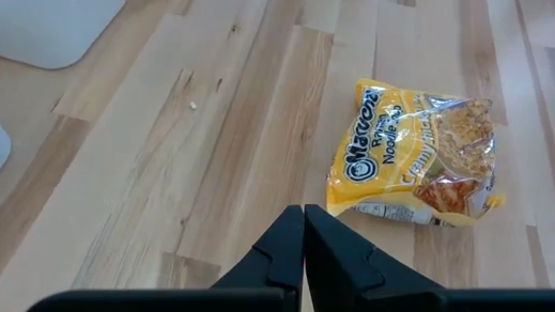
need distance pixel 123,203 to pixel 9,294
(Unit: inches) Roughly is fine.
3

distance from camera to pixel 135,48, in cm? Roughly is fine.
32

